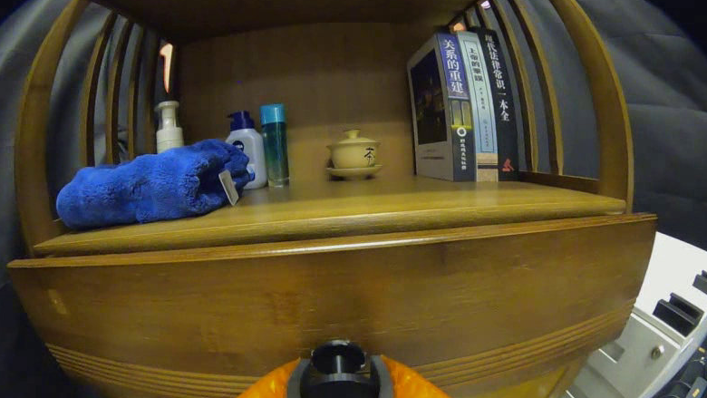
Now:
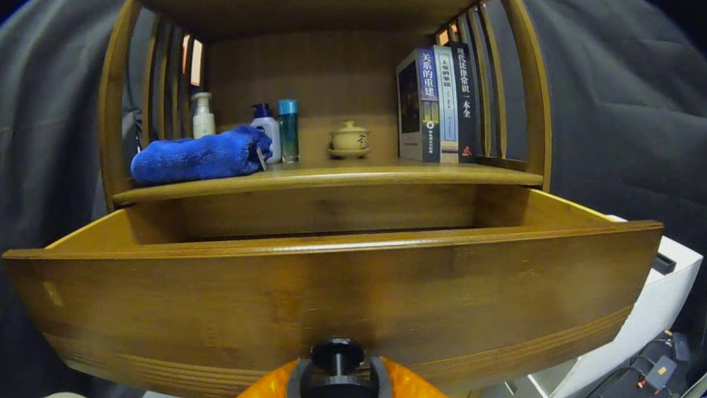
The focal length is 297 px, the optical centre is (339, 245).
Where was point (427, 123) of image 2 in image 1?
[457, 129]
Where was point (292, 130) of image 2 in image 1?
[279, 143]
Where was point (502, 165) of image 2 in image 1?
[559, 184]
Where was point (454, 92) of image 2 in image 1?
[488, 89]
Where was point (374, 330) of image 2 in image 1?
moved
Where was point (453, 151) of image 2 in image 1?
[492, 166]
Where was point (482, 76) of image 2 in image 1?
[520, 69]
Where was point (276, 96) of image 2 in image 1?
[260, 102]
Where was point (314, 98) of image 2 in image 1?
[307, 103]
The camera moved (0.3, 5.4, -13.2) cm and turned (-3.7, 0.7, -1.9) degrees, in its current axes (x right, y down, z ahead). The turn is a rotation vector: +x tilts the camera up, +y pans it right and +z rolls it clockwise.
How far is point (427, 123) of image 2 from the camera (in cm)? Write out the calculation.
Same point in image 1: (457, 129)
Lens distortion: too large to triangulate
Estimated depth ≈ 45.1 cm
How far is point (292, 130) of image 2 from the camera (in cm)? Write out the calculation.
Same point in image 1: (279, 143)
Lens distortion: too large to triangulate
Estimated depth ≈ 53.7 cm
